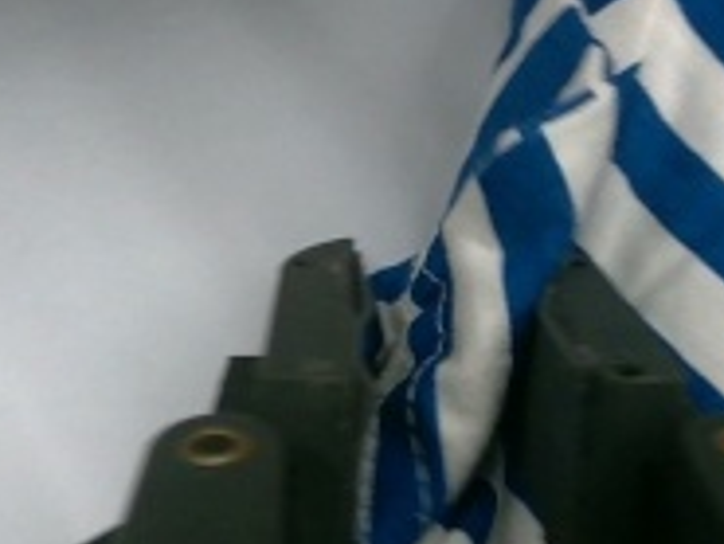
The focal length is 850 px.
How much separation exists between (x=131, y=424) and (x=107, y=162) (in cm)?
3.9

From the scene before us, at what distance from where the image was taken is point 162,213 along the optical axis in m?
0.120

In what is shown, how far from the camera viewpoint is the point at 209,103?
127 millimetres

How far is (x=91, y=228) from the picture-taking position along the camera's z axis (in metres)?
0.118

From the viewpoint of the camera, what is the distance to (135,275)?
0.116 m

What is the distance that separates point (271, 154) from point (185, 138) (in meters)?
0.013

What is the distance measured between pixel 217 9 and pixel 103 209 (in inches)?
1.49

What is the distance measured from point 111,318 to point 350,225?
0.035m

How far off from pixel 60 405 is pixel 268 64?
0.192 feet

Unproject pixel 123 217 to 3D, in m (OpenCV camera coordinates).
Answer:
(-0.034, -0.008, 0.119)

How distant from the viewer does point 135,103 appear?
126mm

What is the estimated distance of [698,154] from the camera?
103 mm

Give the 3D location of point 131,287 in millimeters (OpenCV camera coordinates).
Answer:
(-31, 2, 115)

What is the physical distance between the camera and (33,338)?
11.2 centimetres

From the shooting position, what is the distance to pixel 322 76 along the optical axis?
129 mm

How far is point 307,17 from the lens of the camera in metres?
0.133

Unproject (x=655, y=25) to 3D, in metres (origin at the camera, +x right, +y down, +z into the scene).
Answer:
(0.039, -0.033, 0.113)
